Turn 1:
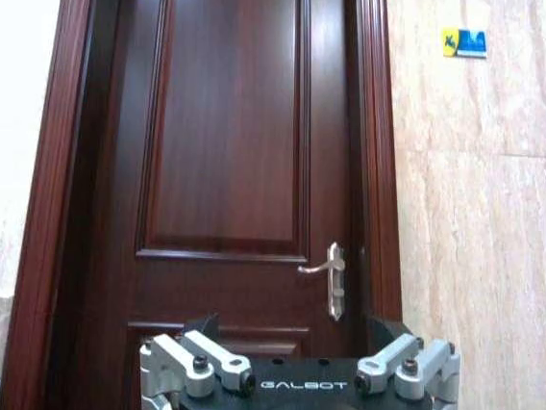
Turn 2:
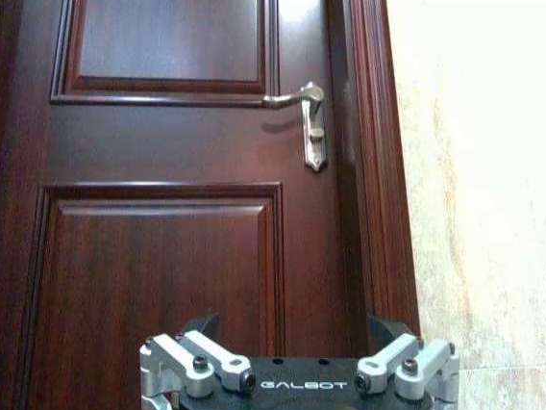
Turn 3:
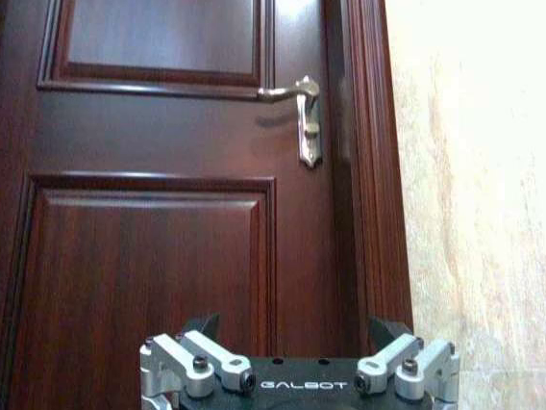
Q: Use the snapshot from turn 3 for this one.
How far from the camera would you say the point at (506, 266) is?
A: Roughly 485 millimetres
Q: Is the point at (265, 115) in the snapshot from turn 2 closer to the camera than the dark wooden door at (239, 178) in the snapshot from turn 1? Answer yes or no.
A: Yes
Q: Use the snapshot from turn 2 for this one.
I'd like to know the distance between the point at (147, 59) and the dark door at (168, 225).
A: Roughly 261 millimetres
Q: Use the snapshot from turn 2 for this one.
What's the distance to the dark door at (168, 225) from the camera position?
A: Roughly 563 millimetres
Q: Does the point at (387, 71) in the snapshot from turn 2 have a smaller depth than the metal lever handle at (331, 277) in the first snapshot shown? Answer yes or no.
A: Yes
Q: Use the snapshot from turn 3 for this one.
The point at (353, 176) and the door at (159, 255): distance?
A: Roughly 341 millimetres
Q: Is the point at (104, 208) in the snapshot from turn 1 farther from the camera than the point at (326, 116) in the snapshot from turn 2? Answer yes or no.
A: Yes
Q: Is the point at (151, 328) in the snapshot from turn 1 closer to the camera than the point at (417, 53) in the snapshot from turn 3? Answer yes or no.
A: No
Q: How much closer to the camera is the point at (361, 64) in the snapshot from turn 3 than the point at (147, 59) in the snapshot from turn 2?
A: 96 millimetres
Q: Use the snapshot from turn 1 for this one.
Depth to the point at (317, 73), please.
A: Roughly 893 millimetres
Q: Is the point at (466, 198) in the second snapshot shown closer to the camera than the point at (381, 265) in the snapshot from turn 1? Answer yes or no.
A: Yes
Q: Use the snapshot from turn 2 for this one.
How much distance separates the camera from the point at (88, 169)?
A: Roughly 571 millimetres
